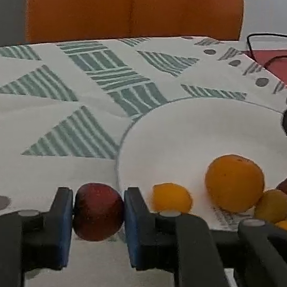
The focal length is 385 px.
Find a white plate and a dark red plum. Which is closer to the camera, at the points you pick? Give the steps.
White plate: pixel (187, 132), depth ≈ 29.4 cm
Dark red plum: pixel (98, 211), depth ≈ 12.9 cm
Comparison: 12.9 < 29.4
Closer to the camera: dark red plum
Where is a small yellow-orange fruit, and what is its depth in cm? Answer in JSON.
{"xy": [171, 197], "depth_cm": 23.5}
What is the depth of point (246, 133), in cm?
30.8
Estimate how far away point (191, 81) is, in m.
0.409
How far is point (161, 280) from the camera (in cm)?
20.6
